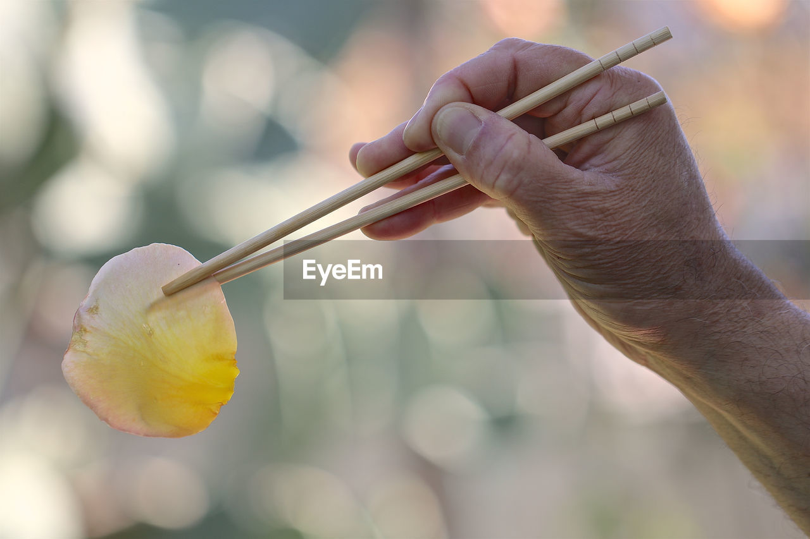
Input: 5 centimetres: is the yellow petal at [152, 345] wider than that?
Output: Yep.
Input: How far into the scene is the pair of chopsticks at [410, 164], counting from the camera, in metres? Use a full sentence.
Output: From the lens, the pair of chopsticks at [410, 164] is about 0.260 metres away.
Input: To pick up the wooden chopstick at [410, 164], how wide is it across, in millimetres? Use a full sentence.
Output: The wooden chopstick at [410, 164] measures 5 millimetres across.
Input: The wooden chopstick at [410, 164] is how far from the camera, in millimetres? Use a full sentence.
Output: The depth of the wooden chopstick at [410, 164] is 260 millimetres.
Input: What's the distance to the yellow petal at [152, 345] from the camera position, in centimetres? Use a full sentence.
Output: The estimated depth of the yellow petal at [152, 345] from the camera is 24.1 centimetres.
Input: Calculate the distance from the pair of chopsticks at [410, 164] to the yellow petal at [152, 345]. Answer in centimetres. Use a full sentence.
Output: The yellow petal at [152, 345] lies at a distance from the pair of chopsticks at [410, 164] of about 12.1 centimetres.
